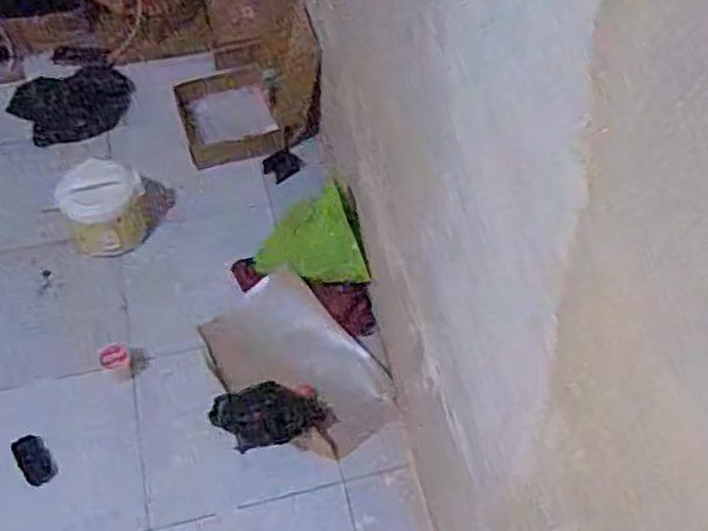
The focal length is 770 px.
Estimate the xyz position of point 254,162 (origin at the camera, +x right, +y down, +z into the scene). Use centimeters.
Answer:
(-27.8, -28.8, 214.9)

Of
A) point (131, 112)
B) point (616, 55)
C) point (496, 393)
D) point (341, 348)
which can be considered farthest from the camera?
point (131, 112)

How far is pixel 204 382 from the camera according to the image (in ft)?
5.88

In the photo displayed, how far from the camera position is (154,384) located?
1804mm

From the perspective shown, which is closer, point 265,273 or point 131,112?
point 265,273

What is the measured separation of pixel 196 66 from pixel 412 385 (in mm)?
1071

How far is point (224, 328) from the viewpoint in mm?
1857

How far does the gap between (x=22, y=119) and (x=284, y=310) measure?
3.895 feet

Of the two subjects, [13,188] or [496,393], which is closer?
[496,393]

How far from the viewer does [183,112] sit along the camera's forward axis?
2243 millimetres

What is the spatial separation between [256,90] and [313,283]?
0.64 metres

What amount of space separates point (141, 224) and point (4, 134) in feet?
2.27

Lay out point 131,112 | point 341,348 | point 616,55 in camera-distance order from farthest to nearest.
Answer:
point 131,112, point 341,348, point 616,55

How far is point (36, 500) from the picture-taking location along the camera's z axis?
5.589ft

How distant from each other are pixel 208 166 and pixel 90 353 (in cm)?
63.5

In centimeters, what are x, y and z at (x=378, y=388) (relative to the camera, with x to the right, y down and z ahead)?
(5.5, 27.5, 172.0)

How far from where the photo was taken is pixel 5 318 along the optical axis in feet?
6.22

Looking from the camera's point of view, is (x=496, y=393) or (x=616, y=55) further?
(x=496, y=393)

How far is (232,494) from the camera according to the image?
166.9cm

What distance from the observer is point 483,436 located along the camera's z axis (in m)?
1.54

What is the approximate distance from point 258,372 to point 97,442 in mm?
397

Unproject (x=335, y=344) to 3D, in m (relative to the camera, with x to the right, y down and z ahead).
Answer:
(-0.043, 0.183, 1.783)

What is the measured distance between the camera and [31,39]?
2.51m
